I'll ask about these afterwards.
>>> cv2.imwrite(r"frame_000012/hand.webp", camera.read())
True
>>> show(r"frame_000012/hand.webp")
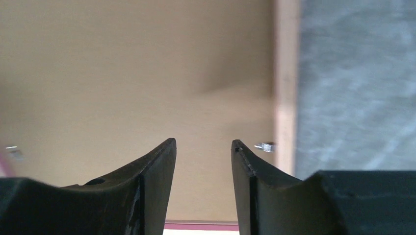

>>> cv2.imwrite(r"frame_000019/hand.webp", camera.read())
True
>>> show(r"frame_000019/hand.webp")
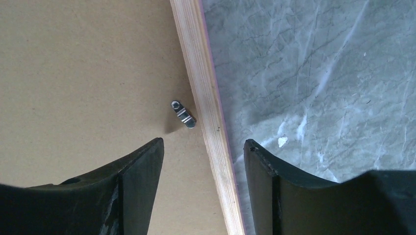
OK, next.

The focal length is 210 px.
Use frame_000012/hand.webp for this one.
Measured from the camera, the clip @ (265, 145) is 0.213 m away.
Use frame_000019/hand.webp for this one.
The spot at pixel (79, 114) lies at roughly 0.170 m from the camera.
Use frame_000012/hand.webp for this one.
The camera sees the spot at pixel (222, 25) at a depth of 0.177 m.
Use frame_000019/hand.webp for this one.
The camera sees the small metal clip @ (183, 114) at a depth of 0.159 m.
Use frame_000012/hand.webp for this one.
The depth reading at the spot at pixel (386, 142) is 0.199 m.
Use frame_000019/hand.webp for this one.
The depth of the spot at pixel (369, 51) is 0.138 m.
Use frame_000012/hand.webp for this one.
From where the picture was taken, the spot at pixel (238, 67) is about 0.188 m away.
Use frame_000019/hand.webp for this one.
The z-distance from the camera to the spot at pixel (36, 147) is 0.186 m.
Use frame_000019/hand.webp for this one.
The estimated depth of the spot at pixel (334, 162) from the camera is 0.177 m.
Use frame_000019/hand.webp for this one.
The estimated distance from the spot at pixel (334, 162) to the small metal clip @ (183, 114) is 0.132 m.
